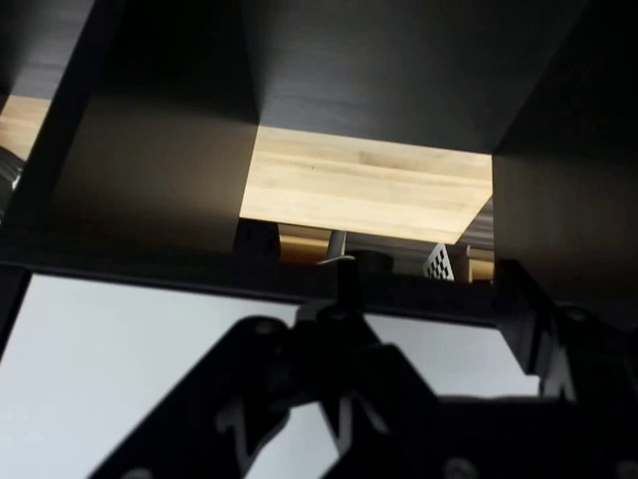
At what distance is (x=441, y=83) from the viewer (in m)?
0.568

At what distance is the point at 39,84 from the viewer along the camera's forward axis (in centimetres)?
65.7

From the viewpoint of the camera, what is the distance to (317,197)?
34.07 inches

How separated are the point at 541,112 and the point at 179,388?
526 millimetres

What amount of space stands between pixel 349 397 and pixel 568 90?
18.08 inches

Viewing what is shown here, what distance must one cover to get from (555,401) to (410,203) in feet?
2.519

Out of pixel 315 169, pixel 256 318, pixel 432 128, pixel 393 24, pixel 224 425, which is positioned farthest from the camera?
pixel 315 169

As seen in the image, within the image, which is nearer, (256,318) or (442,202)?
(256,318)

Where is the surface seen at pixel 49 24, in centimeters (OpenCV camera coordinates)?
(-30.1, -24.1, 56.1)

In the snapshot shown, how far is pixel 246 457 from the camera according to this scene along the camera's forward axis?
0.341 ft

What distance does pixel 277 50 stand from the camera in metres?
0.558

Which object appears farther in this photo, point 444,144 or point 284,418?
point 444,144

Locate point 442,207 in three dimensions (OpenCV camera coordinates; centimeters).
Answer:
(21.7, -5.7, 84.5)

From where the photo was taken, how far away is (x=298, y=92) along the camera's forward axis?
2.026ft

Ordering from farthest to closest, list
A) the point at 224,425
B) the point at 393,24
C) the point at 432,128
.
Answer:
the point at 432,128 → the point at 393,24 → the point at 224,425

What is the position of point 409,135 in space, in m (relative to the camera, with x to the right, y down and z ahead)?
(0.124, -0.143, 0.666)

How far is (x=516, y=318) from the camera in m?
0.146

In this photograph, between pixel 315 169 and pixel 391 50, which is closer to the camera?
pixel 391 50

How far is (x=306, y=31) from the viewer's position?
0.527 m

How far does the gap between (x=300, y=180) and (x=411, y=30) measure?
36.1 centimetres

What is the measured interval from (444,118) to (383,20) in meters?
0.171

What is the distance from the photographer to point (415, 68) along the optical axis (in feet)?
1.815

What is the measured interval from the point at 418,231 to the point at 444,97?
38.4 cm
